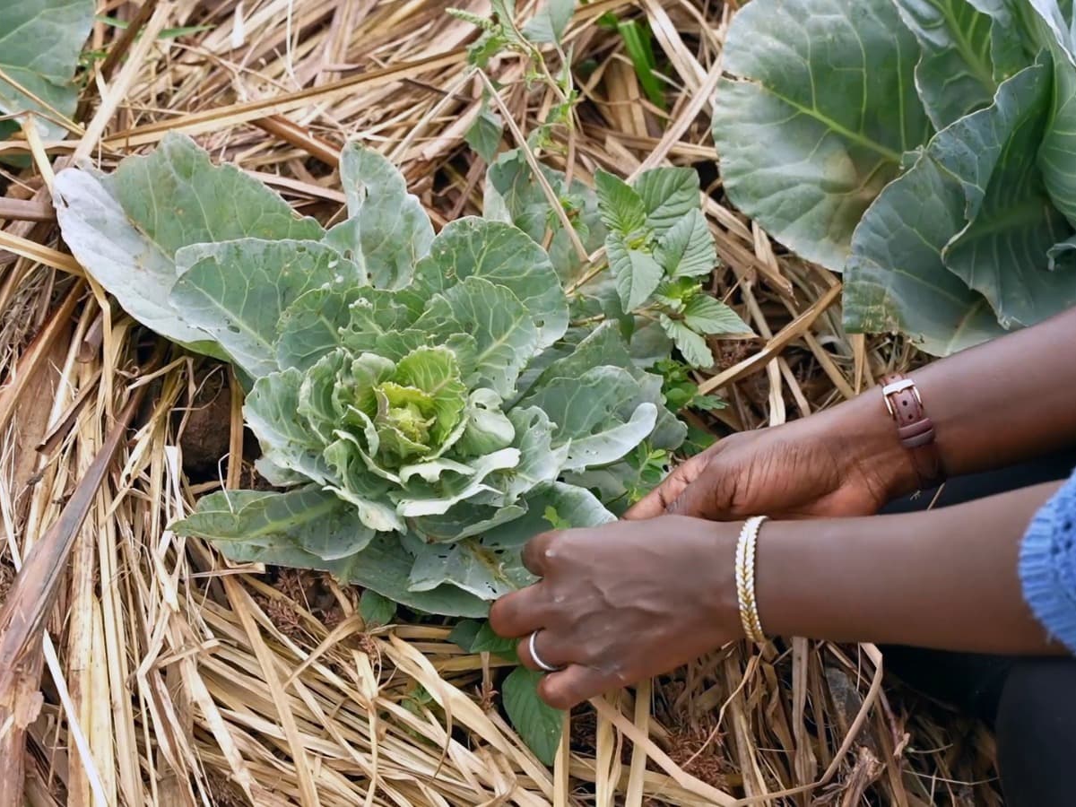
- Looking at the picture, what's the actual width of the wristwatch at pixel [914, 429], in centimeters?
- 1.8 cm.
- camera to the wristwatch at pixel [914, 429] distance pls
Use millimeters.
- 845 mm.
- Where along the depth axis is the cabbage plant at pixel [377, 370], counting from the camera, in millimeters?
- 867 mm.
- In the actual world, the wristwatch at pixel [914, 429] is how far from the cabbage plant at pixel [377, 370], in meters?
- 0.277 m.
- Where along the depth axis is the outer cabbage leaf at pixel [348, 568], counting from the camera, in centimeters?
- 87.5 cm.
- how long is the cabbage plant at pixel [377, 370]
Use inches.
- 13.6 in.
